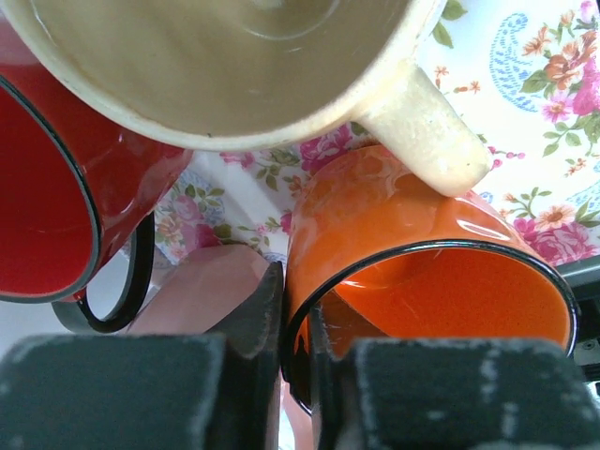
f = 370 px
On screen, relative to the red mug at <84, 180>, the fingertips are lower.
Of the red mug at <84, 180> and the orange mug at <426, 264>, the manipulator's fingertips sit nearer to the orange mug.
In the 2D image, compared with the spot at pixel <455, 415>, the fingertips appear higher.
